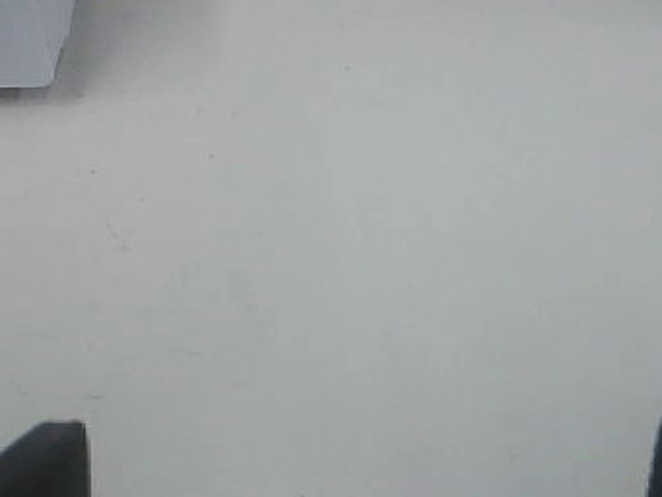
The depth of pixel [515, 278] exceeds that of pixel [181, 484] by 6.9 centimetres.
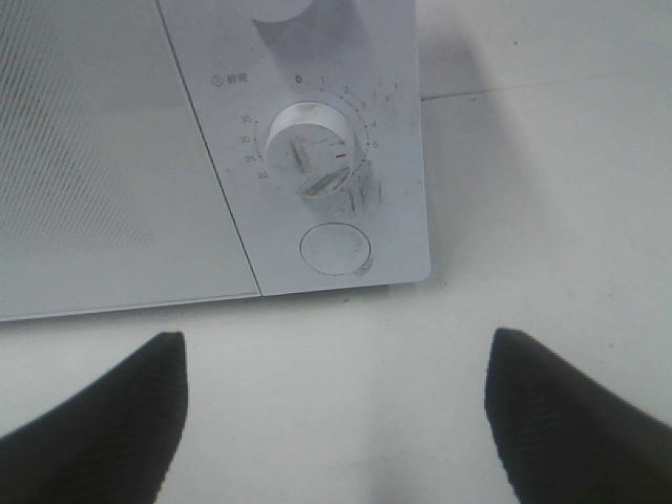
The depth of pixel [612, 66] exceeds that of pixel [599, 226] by 15.9 centimetres.
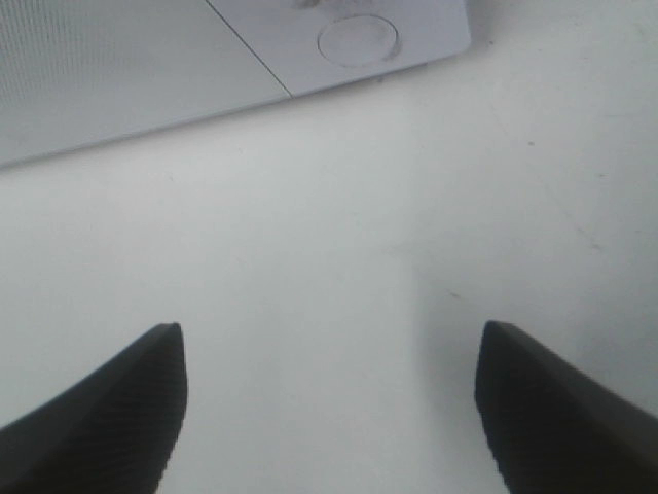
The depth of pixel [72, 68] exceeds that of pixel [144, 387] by 15.2 centimetres.
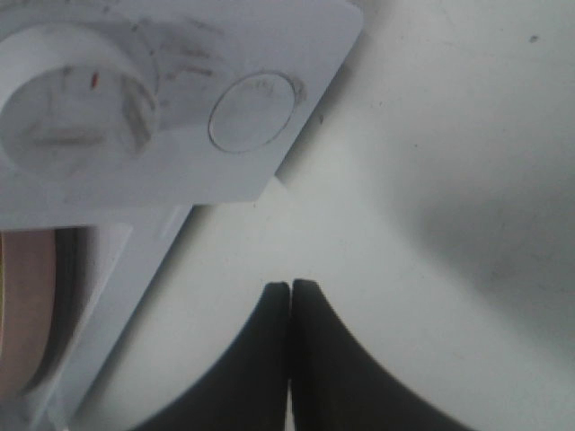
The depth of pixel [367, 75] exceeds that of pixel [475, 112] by 2.9 centimetres.
